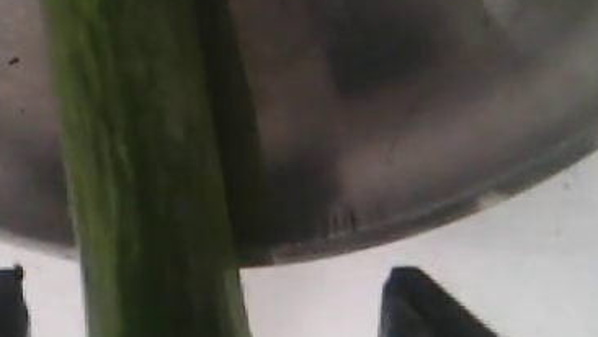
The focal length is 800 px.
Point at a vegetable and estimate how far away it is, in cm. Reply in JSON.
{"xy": [149, 167], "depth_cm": 15.2}
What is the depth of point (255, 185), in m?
0.173
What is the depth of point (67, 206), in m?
0.181
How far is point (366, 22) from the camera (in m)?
0.169
